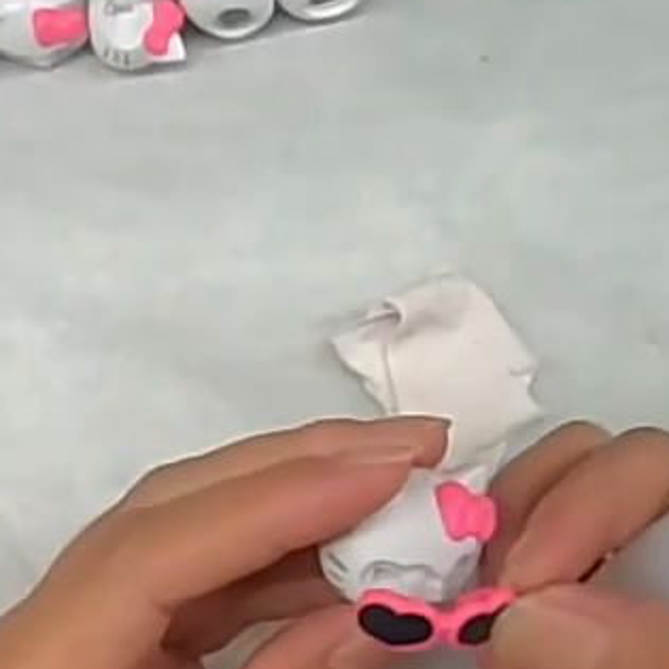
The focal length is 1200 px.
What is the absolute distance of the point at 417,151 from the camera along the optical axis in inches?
11.29

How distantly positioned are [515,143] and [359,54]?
0.141ft

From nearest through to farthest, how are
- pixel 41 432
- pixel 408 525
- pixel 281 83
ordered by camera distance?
1. pixel 408 525
2. pixel 41 432
3. pixel 281 83

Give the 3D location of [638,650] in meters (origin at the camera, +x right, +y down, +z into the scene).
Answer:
(0.043, 0.045, 0.170)

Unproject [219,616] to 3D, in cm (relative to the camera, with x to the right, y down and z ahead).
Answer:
(-2.0, 4.9, 20.4)

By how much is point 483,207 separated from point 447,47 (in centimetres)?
4.1

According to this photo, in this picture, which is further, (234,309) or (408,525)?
(234,309)

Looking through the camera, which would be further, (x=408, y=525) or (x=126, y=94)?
(x=126, y=94)

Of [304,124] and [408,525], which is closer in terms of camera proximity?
[408,525]

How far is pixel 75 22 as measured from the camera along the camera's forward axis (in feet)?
0.909

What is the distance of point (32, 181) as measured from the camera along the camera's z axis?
281 millimetres

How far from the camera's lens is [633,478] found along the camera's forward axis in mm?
190

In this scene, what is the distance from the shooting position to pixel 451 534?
174mm

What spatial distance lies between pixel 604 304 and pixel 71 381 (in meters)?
0.122

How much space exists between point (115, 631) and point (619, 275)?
160 millimetres

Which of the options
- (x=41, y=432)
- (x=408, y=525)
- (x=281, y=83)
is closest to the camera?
(x=408, y=525)

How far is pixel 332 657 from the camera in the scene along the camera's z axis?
178 mm

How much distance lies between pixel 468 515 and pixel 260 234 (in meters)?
0.121

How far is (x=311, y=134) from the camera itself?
11.34 inches

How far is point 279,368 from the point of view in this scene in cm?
27.1

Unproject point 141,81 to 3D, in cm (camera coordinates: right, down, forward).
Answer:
(-4.6, -6.0, 29.0)

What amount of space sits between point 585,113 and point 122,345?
121mm

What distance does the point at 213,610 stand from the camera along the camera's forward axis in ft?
0.671
